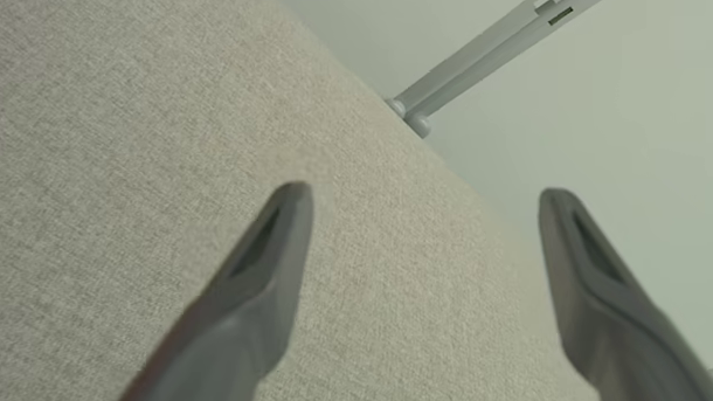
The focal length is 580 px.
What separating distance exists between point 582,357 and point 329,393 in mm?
181

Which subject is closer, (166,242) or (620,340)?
(620,340)

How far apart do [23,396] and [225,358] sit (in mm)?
127

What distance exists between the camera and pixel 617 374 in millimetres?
70

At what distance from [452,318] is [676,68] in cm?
59.2

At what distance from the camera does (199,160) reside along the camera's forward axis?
0.256 m

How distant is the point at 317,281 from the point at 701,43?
68.4 cm

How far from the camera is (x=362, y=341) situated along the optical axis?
10.84 inches

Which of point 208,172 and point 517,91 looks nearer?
point 208,172

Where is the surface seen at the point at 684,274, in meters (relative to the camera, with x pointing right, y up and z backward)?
(0.597, -0.135, -0.991)

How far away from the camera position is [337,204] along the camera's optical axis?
31.5 centimetres

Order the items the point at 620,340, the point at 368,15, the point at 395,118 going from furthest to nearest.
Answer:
the point at 368,15 → the point at 395,118 → the point at 620,340

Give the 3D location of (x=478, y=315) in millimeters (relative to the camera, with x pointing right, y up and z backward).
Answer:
(80, -75, -370)

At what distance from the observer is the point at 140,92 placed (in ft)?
0.821

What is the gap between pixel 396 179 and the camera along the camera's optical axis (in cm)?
38.4

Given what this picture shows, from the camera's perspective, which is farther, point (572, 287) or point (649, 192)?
point (649, 192)

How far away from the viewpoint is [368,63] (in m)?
0.746

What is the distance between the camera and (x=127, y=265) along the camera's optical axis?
20.8 centimetres

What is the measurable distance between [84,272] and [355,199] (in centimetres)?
16.3

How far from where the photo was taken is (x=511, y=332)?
0.392 m

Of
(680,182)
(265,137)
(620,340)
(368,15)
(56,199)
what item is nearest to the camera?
(620,340)

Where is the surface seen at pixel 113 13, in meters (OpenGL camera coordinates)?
(-0.109, 0.085, -0.262)
